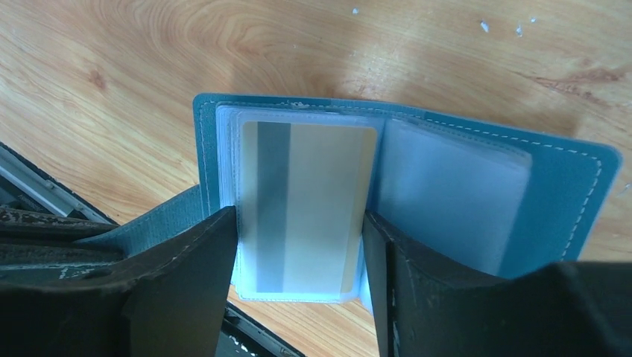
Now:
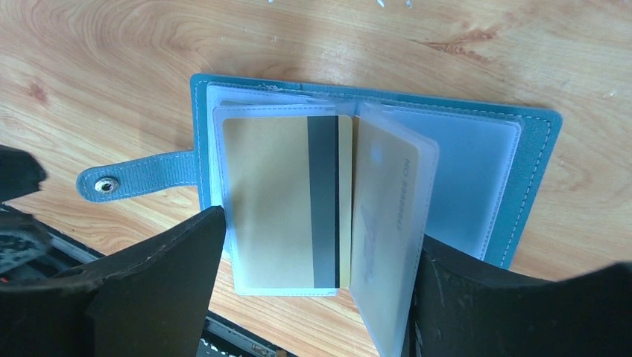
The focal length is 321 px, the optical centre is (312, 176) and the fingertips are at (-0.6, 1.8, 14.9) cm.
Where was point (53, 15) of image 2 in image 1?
[120, 5]
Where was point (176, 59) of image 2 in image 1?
[242, 62]
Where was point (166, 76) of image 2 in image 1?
[229, 78]
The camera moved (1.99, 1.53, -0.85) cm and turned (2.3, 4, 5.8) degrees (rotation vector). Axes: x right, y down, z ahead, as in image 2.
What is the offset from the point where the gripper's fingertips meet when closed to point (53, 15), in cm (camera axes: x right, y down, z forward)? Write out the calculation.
Match in image 1: (120, 5)
Lens distortion: small
With the camera's turn undone = (120, 5) rotated by (-2.3, -4, -5.8) degrees = (76, 35)
Disparity in x = 76 − 53 = 23 px
Pixels from centre = 76 − 312 = -236 px
Depth = (focal length × move right − pixels from centre × move ahead) ÷ disparity = (321 × 1.99 − (-236) × (-0.85)) ÷ 23 = (638.79 − 200.6) ÷ 23 = 438.19 ÷ 23 = 19.1 cm
Right of the camera ≈ -15.7 cm
Down from the camera ≈ -9.8 cm
From the fingertips = (right, down, depth) − fingertips = (-15.7, -9.8, 19.1) − (-0.6, 1.8, 14.9) = (-15.1, -11.6, 4.2) cm
Between the fingers? no
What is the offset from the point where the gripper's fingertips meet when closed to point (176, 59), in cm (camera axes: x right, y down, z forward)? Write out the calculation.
Match in image 1: (242, 62)
Lens distortion: small
With the camera's turn undone = (242, 62) rotated by (-2.3, -4, -5.8) degrees = (209, 83)
Disparity in x = 209 − 176 = 33 px
Pixels from centre = 209 − 312 = -103 px
Depth = (focal length × move right − pixels from centre × move ahead) ÷ disparity = (321 × 1.99 − (-103) × (-0.85)) ÷ 33 = (638.79 − 87.55) ÷ 33 = 551.24 ÷ 33 = 16.7 cm
Right of the camera ≈ -7.2 cm
Down from the camera ≈ -6.2 cm
From the fingertips = (right, down, depth) − fingertips = (-7.2, -6.2, 16.7) − (-0.6, 1.8, 14.9) = (-6.6, -8.0, 1.8) cm
Between the fingers? no
